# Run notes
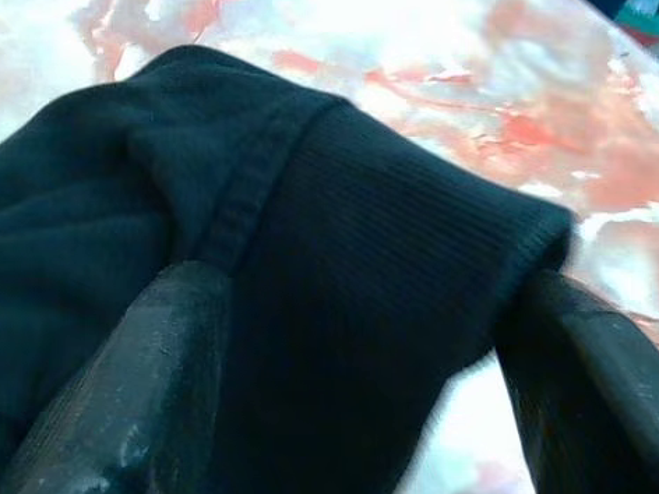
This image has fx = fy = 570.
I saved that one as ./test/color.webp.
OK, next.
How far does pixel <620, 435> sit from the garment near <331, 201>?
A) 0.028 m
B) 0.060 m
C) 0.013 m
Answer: B)
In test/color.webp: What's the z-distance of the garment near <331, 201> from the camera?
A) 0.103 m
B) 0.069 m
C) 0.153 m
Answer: A)
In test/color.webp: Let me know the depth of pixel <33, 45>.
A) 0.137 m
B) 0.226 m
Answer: B)
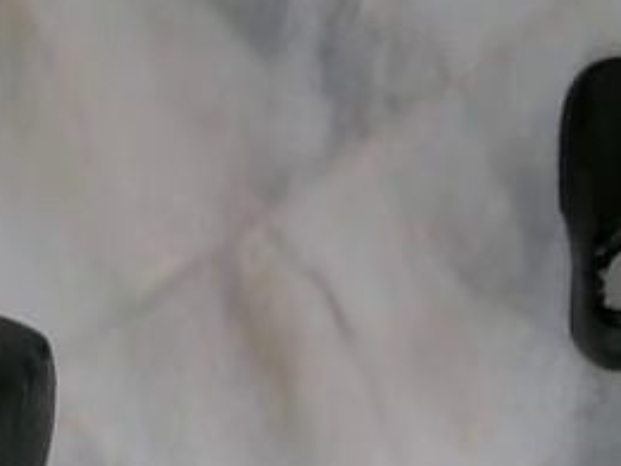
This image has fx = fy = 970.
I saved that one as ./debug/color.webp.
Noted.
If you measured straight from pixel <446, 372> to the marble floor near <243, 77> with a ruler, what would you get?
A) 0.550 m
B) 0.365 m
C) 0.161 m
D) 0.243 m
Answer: D)
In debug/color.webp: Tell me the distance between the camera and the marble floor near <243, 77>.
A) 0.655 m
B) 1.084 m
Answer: A)
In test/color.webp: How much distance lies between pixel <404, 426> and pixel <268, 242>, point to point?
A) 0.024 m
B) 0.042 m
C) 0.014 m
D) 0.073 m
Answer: B)
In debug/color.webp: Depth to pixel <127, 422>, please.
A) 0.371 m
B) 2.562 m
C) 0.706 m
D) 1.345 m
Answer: C)
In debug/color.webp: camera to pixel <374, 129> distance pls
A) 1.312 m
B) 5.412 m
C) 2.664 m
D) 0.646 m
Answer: D)
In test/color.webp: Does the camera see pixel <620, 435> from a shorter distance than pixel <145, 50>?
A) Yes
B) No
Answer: A)
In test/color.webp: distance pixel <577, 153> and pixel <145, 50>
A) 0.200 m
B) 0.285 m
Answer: A)
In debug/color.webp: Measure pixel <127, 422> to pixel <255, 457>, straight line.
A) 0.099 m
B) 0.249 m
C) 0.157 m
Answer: A)
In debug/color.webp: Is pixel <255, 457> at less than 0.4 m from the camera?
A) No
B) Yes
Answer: A)
